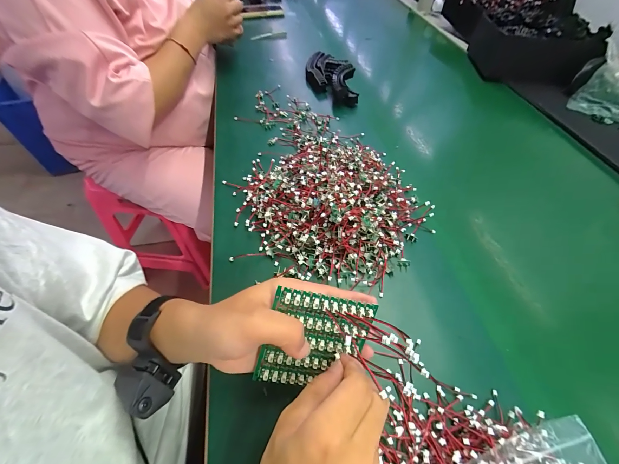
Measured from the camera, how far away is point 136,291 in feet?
1.042

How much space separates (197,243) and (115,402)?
72.4 centimetres

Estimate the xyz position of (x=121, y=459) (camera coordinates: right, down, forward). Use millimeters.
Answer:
(-177, 214, 255)

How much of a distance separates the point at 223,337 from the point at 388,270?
0.215 m

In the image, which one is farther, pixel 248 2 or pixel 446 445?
pixel 248 2

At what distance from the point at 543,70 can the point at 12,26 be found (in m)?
1.108

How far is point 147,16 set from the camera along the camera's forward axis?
51.3 centimetres

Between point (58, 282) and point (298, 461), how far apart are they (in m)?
0.250

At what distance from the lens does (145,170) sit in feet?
2.103

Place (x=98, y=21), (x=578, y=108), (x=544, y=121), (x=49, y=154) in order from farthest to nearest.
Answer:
(x=49, y=154) > (x=544, y=121) > (x=578, y=108) > (x=98, y=21)

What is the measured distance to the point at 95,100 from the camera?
46.3cm

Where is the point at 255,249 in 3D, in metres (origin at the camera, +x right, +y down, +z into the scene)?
(-0.072, 0.024, 0.360)

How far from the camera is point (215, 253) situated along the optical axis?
0.352m

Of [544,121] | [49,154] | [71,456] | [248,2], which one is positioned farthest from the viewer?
[49,154]

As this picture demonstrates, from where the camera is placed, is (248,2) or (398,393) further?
(248,2)

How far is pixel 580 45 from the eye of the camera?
25.17 inches

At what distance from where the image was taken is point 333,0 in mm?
1646

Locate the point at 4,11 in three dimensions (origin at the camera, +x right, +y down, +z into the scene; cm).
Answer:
(-45.0, -32.5, 40.1)

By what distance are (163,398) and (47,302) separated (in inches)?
5.10

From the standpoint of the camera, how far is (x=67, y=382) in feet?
0.711

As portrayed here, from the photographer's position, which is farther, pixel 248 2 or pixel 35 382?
pixel 248 2

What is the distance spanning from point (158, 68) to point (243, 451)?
659 mm

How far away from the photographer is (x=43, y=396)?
207 mm
